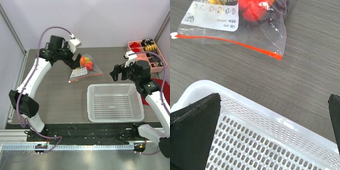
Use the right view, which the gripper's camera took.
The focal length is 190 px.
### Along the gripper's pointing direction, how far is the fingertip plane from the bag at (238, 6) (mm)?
271 mm

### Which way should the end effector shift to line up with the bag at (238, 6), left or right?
left

